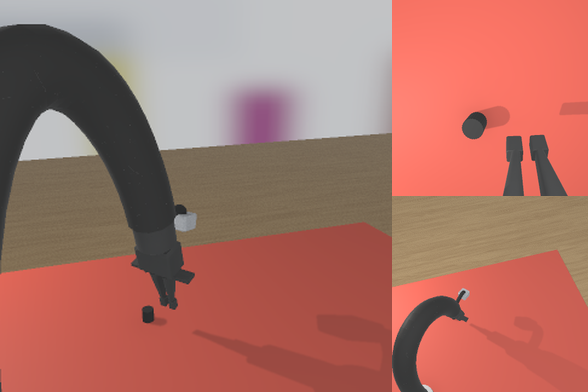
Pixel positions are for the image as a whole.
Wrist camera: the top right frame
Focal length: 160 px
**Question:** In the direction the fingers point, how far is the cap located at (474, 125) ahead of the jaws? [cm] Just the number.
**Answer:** 2.2

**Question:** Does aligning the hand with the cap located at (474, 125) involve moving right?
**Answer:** no

